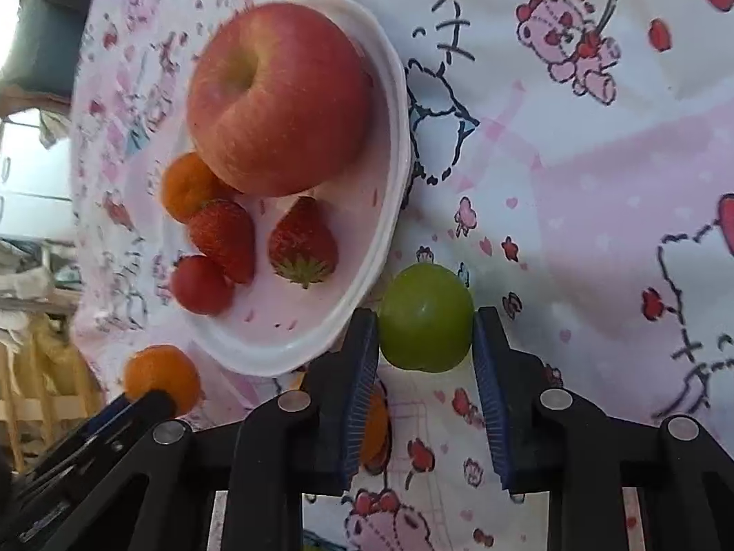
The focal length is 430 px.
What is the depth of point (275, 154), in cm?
14.7
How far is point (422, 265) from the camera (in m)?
0.136
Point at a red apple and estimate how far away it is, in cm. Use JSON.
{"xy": [278, 89], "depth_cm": 13.9}
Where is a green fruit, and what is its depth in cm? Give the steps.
Pixel: (424, 313)
Edges: (420, 370), (431, 263)
Size in the image = sqrt((431 - 420)**2 + (370 - 263)**2) = 108 px
True size ~ 3.4 cm
Depth = focal length * true size / size in the image = 430 * 3.4 / 108 = 13.5 cm
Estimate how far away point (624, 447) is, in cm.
6.6
